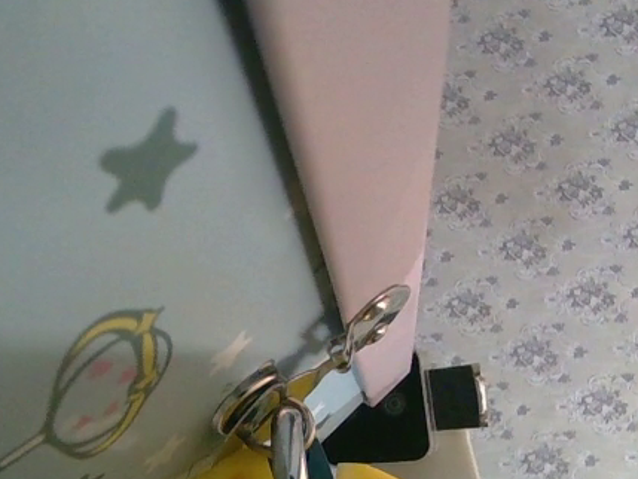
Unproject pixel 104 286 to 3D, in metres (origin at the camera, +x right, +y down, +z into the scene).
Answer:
(-0.017, 0.004, 0.046)

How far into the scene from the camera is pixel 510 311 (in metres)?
0.632

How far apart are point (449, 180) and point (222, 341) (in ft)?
2.018

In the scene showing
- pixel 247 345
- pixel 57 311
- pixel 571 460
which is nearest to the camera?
pixel 57 311

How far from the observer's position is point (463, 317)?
0.635 metres

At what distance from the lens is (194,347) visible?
0.203 ft

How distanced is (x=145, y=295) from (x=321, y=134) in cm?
2.1

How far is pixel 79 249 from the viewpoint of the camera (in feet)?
0.137

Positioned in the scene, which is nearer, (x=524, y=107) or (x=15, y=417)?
(x=15, y=417)

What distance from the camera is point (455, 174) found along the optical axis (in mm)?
657

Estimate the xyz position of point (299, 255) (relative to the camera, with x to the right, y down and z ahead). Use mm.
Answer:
(-2, 2, 68)

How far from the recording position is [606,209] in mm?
640

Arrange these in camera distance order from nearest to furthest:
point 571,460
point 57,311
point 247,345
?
1. point 57,311
2. point 247,345
3. point 571,460

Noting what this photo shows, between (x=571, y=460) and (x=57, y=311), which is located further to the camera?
(x=571, y=460)

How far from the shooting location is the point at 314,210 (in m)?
0.062

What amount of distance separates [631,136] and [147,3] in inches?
27.90

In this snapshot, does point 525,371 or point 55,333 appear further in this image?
point 525,371

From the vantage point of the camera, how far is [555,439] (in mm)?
613

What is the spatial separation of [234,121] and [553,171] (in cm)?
65.9

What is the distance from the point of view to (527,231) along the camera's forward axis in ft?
2.109

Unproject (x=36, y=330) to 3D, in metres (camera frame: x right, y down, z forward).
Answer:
(-0.021, 0.007, 0.043)
